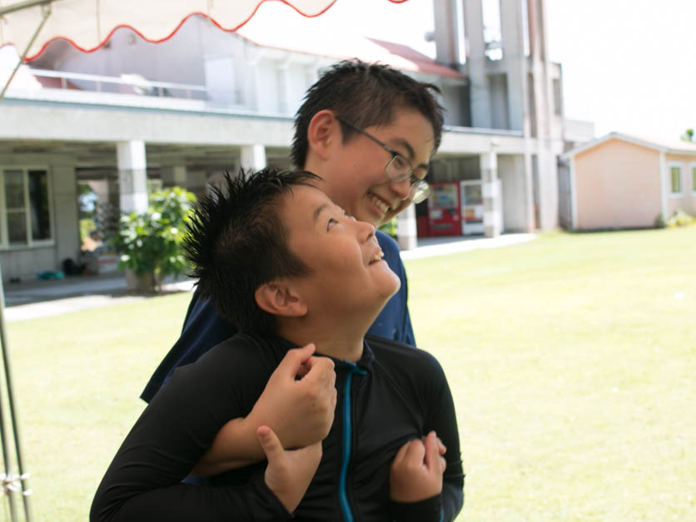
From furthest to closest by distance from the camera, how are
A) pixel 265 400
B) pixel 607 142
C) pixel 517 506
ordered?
pixel 607 142, pixel 517 506, pixel 265 400

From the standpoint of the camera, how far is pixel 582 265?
59.2 feet

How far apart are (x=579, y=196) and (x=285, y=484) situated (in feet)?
120

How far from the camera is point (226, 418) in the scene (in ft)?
4.40

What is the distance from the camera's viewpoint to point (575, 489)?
174 inches

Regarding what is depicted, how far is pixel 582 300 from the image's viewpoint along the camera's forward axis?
1205cm

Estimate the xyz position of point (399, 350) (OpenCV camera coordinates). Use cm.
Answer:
(10, 18, 161)

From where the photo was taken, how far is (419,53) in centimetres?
3714

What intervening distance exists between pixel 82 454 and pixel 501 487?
287 centimetres

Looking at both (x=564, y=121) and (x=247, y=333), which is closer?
(x=247, y=333)

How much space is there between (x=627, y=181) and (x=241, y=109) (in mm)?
18328

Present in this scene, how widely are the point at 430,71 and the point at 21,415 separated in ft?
90.4

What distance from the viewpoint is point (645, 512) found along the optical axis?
405 centimetres

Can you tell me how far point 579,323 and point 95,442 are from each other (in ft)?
20.6

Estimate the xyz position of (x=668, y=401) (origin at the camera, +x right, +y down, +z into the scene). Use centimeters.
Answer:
(241, 106, 608)

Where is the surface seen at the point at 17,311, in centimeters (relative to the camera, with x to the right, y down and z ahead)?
(-576, 88, 1397)

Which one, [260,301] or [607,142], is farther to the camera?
[607,142]

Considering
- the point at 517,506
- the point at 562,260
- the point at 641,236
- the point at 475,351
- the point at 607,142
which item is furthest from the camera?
the point at 607,142

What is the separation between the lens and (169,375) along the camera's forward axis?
1.60 m

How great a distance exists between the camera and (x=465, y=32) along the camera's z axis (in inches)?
1362

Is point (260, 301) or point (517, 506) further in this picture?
point (517, 506)

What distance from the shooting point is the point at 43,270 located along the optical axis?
70.5 ft

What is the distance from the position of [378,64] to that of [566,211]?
120ft
